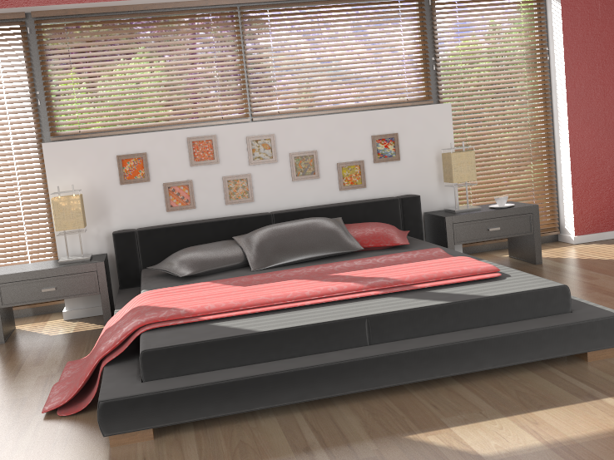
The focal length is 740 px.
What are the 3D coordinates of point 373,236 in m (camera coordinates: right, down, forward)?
(0.42, 0.04, 4.66)

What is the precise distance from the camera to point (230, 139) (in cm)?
512

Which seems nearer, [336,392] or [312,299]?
[336,392]

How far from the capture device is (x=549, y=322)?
3.11m

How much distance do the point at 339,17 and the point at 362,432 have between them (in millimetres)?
3656

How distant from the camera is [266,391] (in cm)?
281

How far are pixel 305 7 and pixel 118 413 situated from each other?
365 cm

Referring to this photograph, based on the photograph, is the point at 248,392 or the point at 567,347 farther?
the point at 567,347

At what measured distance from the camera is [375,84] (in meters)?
5.60

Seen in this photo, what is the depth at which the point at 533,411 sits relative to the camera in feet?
8.76

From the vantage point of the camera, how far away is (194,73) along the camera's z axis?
535 cm

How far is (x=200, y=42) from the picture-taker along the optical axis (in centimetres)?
534

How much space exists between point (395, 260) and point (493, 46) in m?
2.53

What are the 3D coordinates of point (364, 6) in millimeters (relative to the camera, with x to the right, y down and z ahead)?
(437, -1694, 5580)

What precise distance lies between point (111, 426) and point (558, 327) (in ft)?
5.96

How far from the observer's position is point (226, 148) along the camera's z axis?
513cm

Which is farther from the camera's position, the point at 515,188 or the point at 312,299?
the point at 515,188

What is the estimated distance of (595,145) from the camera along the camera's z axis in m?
5.85

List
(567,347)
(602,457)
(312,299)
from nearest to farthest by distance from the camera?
(602,457) → (567,347) → (312,299)

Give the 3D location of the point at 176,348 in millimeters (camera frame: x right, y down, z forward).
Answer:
(-509, 465, 2880)

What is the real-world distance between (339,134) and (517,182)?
1.61 m

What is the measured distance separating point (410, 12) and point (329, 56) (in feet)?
2.32

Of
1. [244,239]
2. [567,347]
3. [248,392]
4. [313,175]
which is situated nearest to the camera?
[248,392]
